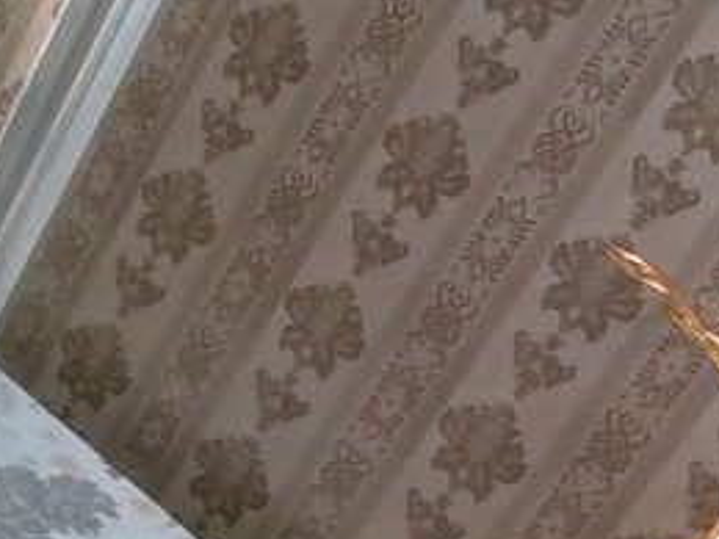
(1) In this picture, how far from the camera is the spot at pixel (692,393)? I need it in cm.
Solution: roughly 65.5 cm
(2) In this picture, how far from the camera is the spot at pixel (454,73)? I need it in cm.
Solution: roughly 72.2 cm
(3) In this picture, how far from the camera is the spot at pixel (294,385)? I need it in cm.
Solution: roughly 77.1 cm
(4) In this picture, how far from the camera is the spot at pixel (654,219)? I need it in cm.
Solution: roughly 66.7 cm
(5) In this picture, how far from the camera is the spot at pixel (656,158)? I need it in cm.
Solution: roughly 66.7 cm
(6) In this picture, how far from the camera is the spot at pixel (457,200)? I need it in cm.
Solution: roughly 72.1 cm
